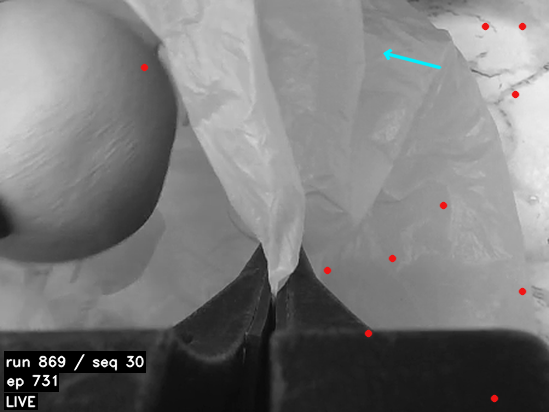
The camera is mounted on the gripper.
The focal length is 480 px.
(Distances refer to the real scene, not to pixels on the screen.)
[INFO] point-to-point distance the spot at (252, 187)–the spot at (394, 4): 192 mm
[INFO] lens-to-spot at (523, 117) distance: 237 mm
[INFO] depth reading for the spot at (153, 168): 129 mm
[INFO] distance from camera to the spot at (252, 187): 114 mm
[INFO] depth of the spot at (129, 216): 129 mm
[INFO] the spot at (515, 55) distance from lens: 241 mm
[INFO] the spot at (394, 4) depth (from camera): 256 mm
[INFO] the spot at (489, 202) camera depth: 233 mm
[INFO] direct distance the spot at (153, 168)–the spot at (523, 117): 198 mm
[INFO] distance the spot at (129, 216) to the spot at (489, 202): 180 mm
